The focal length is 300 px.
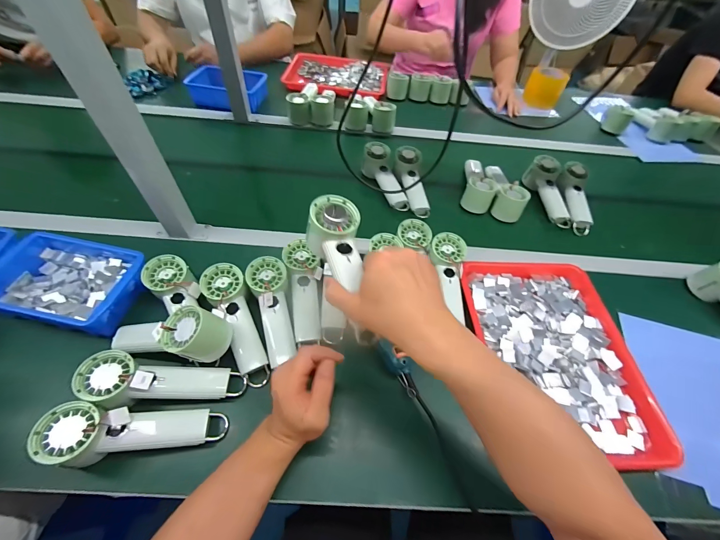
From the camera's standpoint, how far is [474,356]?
0.273 m

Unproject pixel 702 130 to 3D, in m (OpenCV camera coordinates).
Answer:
(1.106, -0.450, 0.982)

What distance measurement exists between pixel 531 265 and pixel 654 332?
1.153 ft

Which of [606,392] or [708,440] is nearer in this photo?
[606,392]

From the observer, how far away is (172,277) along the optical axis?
19.33 inches

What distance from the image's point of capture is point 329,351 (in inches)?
14.14

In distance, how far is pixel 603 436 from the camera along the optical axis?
1.431 feet

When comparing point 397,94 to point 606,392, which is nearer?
point 606,392

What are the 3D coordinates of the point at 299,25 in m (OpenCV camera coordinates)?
(-0.434, -1.764, 2.190)

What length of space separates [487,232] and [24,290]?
0.892m

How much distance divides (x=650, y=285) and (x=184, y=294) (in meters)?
0.953

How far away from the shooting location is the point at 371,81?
1.059 m

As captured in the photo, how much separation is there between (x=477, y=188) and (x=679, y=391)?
1.896 feet

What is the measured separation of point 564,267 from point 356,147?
0.646 meters

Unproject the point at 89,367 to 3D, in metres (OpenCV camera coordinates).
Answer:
(-0.344, 0.123, 0.386)

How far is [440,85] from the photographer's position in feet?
3.251

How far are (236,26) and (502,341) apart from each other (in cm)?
142.3

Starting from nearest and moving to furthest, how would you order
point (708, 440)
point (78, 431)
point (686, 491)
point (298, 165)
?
point (78, 431), point (686, 491), point (708, 440), point (298, 165)

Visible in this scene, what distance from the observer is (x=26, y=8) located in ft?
0.986

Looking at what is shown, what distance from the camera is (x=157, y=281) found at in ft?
1.582

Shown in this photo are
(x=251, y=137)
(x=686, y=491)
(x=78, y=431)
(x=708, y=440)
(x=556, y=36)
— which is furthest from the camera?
(x=556, y=36)

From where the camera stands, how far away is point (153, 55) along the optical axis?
3.093 ft
